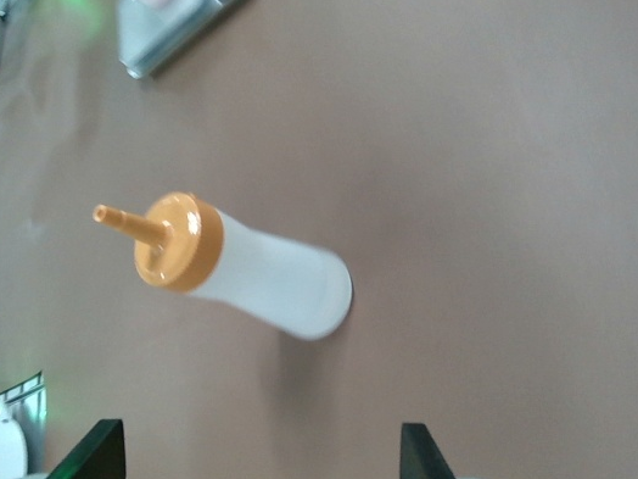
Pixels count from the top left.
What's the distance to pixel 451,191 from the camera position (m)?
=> 0.344 m
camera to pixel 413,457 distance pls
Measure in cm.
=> 12.9 cm
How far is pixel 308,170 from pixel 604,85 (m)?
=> 0.225 m
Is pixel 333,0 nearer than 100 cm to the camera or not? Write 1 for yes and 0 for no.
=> 1
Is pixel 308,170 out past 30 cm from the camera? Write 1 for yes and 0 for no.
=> 1
